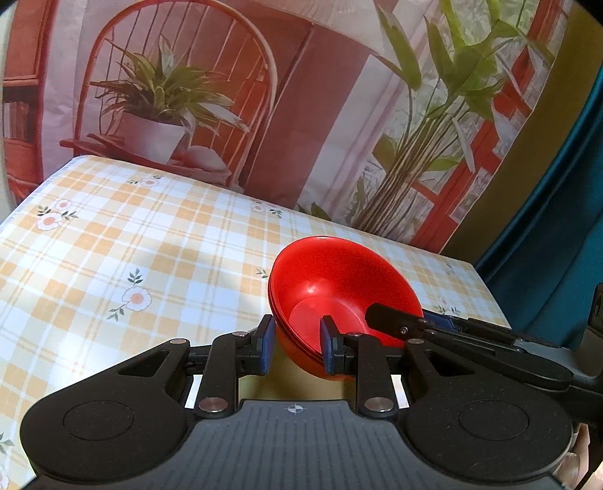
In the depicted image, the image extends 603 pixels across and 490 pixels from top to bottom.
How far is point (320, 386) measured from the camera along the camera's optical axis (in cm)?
25.1

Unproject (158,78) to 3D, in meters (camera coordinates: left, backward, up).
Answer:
(0.255, -0.398, 0.327)

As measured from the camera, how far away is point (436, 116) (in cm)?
45.6

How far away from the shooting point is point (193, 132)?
480mm

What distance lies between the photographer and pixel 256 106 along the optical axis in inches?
17.90

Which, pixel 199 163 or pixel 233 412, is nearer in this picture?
pixel 233 412

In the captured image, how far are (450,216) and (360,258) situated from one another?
507 mm

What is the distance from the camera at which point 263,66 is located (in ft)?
1.329

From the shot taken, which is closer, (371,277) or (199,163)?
(371,277)

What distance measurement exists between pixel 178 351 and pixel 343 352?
60 mm

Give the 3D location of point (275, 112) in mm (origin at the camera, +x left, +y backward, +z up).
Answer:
(38, -464, 259)

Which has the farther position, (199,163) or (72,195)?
(199,163)

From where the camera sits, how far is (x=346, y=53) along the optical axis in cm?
38.8

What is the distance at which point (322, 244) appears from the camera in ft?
0.721

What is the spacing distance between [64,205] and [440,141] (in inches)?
26.33

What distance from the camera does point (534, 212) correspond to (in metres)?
0.595

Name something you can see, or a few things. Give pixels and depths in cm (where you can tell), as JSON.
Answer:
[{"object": "checked tablecloth", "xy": [151, 245], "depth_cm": 31.1}, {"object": "dark teal curtain", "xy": [558, 226]}]

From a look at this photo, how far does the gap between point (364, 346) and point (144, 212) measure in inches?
14.03
